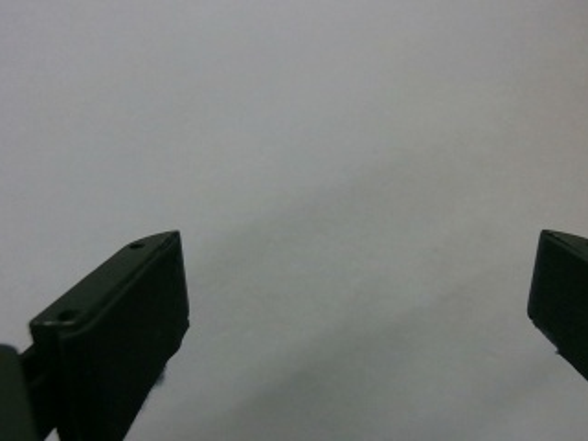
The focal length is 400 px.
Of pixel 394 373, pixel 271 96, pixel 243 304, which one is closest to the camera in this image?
pixel 394 373

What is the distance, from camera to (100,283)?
0.075 meters

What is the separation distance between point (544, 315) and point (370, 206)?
0.296 feet

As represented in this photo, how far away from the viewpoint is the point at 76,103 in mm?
230

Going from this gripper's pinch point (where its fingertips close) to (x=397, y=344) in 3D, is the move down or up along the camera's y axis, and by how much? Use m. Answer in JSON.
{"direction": "down", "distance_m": 0.036}

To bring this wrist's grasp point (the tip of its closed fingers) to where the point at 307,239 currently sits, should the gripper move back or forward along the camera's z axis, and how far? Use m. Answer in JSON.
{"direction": "forward", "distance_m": 0.051}

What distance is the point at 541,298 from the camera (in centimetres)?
8.7

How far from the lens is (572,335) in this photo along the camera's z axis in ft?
0.254

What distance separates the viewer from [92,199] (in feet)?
0.622

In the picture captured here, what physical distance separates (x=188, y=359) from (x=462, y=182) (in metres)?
0.131

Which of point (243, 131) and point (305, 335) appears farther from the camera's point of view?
point (243, 131)

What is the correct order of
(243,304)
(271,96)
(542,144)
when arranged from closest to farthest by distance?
(243,304) < (542,144) < (271,96)

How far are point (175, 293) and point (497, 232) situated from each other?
0.125 m

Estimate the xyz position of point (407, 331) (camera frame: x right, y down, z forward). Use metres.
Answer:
(0.040, 0.039, 0.138)

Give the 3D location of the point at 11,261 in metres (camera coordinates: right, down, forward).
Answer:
(-0.117, 0.017, 0.176)

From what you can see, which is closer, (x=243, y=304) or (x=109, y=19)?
(x=243, y=304)

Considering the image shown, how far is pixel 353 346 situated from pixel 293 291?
0.100 feet

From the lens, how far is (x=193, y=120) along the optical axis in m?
0.211

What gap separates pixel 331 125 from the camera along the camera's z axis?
0.197 m

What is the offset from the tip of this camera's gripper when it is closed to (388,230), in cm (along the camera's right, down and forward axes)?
(2.0, -0.3, 4.9)

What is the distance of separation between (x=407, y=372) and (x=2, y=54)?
11.81 inches

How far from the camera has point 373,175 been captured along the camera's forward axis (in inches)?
6.96

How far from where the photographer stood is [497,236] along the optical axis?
0.504 ft

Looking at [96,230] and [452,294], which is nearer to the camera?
[452,294]

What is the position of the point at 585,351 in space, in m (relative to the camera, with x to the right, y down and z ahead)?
(0.058, 0.026, 0.074)

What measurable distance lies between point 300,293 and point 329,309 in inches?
0.51

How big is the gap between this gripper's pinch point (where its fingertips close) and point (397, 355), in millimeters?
47
